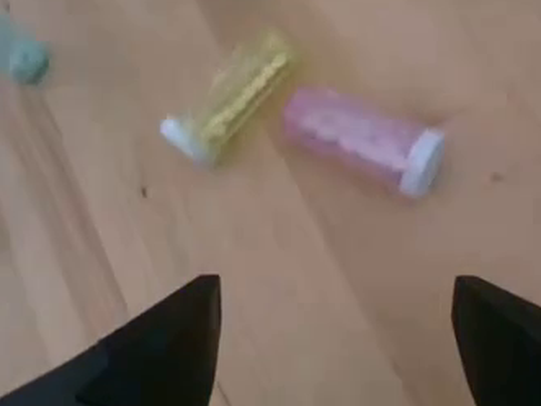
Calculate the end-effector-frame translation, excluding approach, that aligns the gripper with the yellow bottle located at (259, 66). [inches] Left by 1.1 in; up by 1.2 in.
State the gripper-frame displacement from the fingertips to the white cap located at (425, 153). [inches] Right by 1.4 in; up by 0.3 in; forward by 3.5 in.
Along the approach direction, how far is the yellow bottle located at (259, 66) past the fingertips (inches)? 5.7 in.
